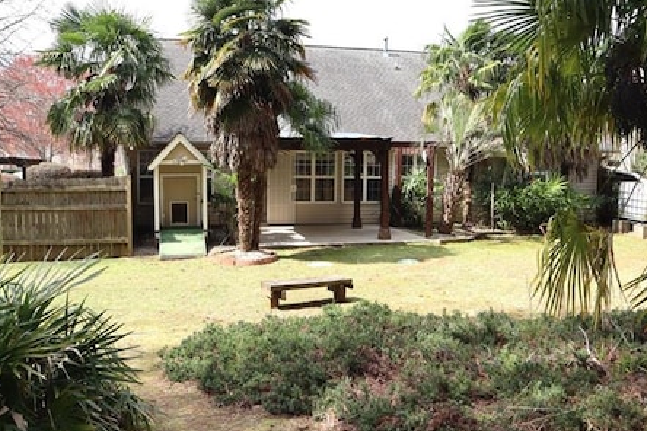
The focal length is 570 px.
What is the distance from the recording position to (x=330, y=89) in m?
19.6

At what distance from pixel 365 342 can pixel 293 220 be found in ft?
40.7

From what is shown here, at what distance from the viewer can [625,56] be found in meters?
4.93

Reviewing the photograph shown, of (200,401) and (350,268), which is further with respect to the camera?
(350,268)

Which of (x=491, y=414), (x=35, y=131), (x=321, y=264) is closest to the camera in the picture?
(x=491, y=414)

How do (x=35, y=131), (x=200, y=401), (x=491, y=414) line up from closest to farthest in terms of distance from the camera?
(x=491, y=414) → (x=200, y=401) → (x=35, y=131)

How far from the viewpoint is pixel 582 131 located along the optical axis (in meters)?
6.17

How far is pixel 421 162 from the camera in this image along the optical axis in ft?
63.1

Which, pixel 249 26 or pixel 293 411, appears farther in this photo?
pixel 249 26

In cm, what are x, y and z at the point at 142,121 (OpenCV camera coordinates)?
(-429, -223, 1331)

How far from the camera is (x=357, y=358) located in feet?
18.2

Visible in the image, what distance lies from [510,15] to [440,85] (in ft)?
35.9

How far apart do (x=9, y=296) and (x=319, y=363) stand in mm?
2785

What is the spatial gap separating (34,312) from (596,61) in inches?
215

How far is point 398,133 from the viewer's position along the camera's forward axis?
17.9 m

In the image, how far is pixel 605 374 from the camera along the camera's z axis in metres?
5.01

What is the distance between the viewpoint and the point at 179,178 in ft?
52.0

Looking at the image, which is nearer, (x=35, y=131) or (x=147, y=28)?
(x=147, y=28)

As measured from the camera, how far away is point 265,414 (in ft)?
16.2

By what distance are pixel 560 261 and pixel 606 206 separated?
15.1 m

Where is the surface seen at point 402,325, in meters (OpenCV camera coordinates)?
(0.90, 1.25, 6.57)

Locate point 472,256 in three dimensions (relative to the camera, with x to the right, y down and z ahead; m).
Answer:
(3.51, 0.97, 13.59)

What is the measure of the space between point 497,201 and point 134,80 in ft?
35.7
